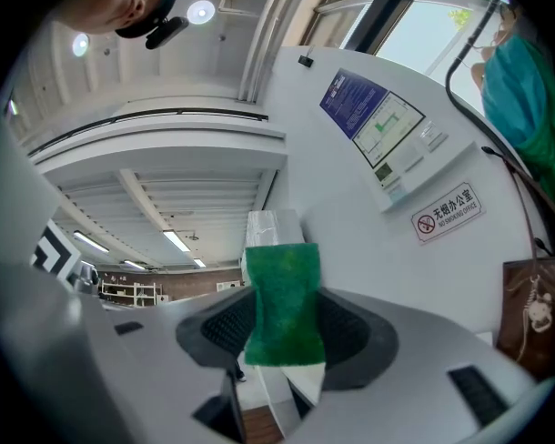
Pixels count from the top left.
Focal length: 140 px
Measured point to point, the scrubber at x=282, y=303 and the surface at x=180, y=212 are 281.9cm apart.
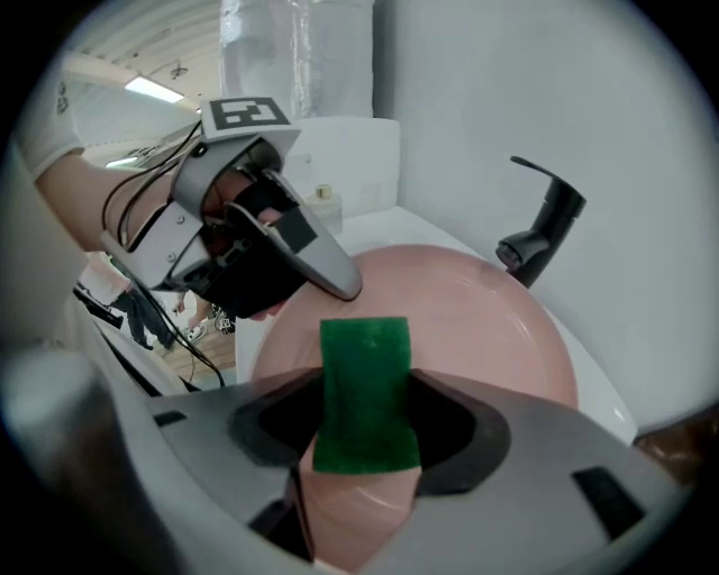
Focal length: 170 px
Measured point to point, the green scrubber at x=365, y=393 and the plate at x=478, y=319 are 11.4cm apart.
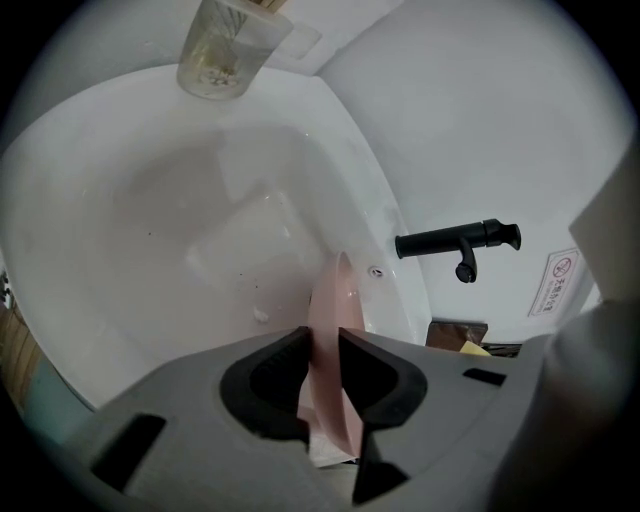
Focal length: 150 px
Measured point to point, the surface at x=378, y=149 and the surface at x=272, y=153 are 21.5cm apart.
